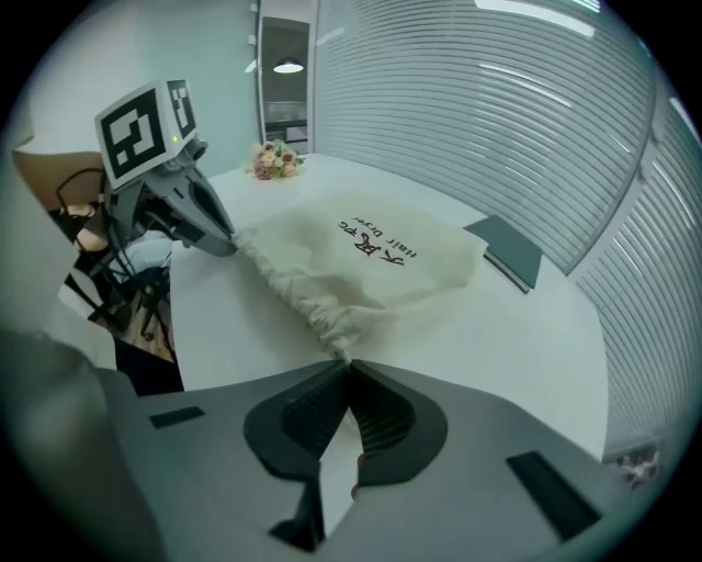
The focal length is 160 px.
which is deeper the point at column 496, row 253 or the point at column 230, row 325 point at column 496, row 253
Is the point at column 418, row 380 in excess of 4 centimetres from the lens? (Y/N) Y
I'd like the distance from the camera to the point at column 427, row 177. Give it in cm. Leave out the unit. 41.6
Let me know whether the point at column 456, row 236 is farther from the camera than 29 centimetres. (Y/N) N
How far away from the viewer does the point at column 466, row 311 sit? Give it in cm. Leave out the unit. 15.6
